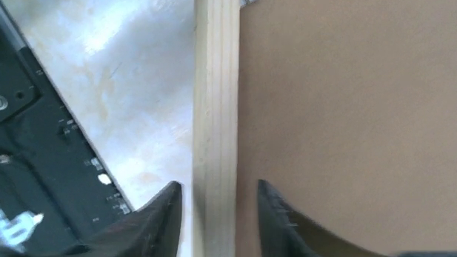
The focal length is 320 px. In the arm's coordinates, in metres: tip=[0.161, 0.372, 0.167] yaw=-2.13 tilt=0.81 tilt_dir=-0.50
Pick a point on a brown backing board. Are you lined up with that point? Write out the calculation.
Brown backing board: pixel (390, 58)
Spot straight below the gripper: (219, 186)
Error right in the image ≈ 0.112 m
Error up in the image ≈ 0.075 m
Image right, in the arm's axes = (cos(yaw), sin(yaw)) = (cos(-2.13), sin(-2.13)) = (-0.531, -0.848)
Image up, in the arm's axes = (-sin(yaw), cos(yaw)) = (0.848, -0.531)
Move = error right · image right + error up · image up = 0.112 · (-0.531, -0.848) + 0.075 · (0.848, -0.531) = (0.004, -0.135) m
New position = tip + move = (0.161, 0.372) + (0.004, -0.135) = (0.165, 0.237) m
Length of the move = √(0.004² + (-0.135)²) = 0.135 m
Lined up (within 0.02 m)? 0.135 ≥ 0.02, so no
